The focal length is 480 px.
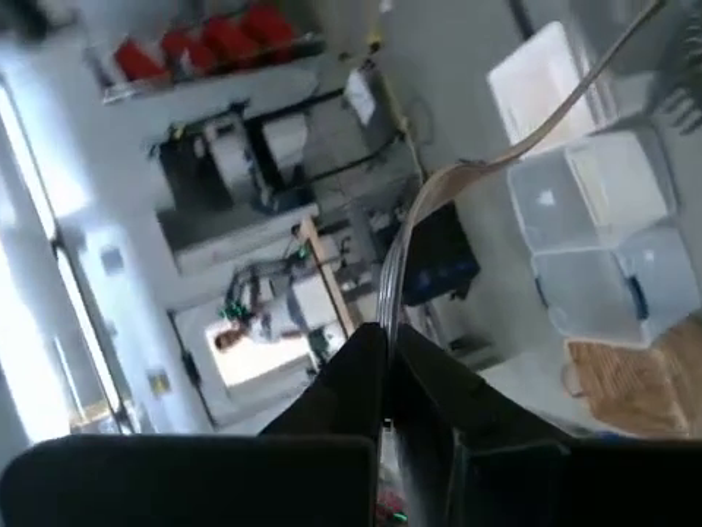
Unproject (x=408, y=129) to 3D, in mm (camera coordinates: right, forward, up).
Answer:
(361, 2988, 839)

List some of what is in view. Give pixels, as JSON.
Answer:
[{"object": "fork", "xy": [572, 109]}]

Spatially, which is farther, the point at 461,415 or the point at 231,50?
the point at 231,50

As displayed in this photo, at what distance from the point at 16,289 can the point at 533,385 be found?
385.0cm

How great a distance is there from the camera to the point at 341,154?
3.72 m

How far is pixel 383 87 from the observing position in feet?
10.06

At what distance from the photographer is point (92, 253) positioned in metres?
3.75

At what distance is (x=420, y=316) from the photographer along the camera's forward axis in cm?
286.3

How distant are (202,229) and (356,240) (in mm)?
1487

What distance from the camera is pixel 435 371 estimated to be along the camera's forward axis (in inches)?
3.16

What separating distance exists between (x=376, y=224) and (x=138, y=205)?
6.716ft

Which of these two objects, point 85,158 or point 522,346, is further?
point 85,158

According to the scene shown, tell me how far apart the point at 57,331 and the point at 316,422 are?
14.329 feet

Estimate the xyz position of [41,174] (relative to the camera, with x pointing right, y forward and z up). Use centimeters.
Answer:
(-243.3, 365.3, 69.6)

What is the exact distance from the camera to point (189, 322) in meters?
3.86

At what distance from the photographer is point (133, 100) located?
3657mm

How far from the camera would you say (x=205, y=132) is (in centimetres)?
372.1
